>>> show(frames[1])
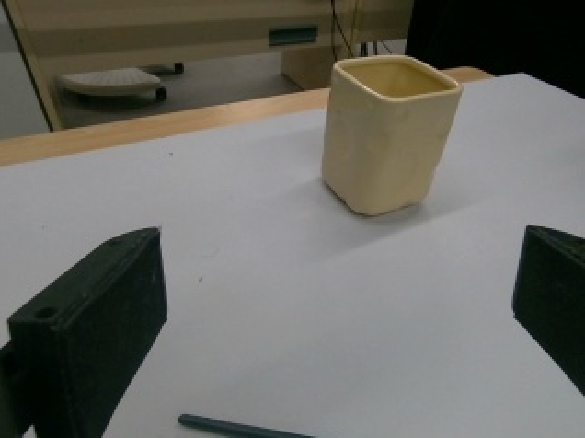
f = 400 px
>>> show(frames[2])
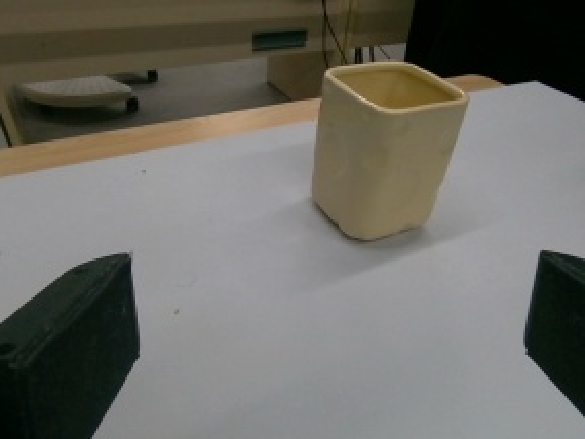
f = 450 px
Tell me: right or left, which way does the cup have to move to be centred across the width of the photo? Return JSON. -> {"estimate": "left"}
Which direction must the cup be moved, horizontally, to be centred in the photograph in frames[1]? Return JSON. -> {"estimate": "left"}
